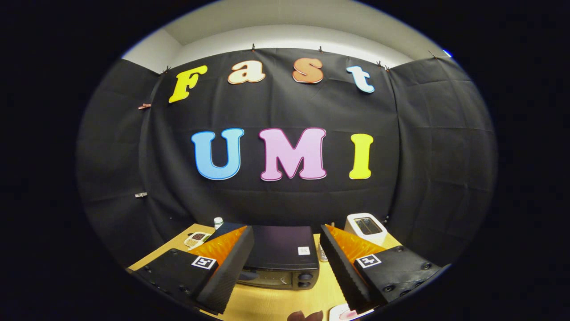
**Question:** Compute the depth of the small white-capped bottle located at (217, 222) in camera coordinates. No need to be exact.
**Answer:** 52 cm

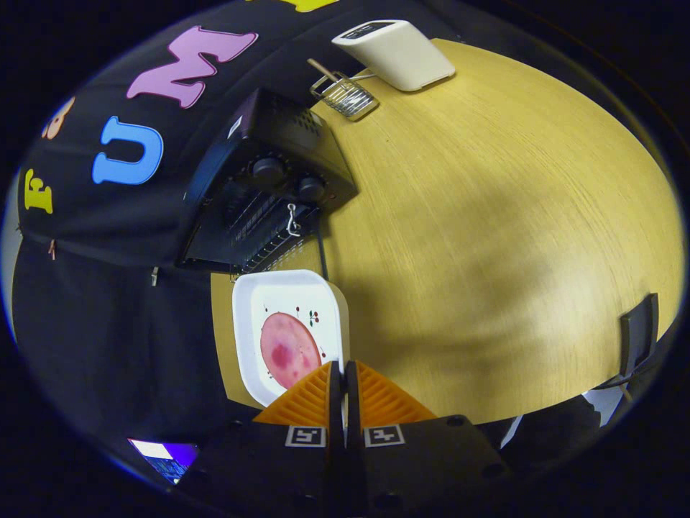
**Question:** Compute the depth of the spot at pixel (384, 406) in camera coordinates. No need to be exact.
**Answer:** 9 cm

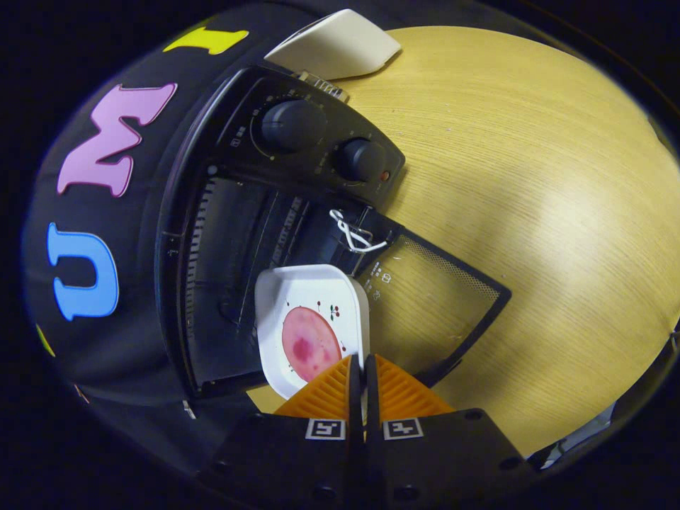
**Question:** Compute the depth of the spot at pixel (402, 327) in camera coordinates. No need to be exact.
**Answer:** 23 cm

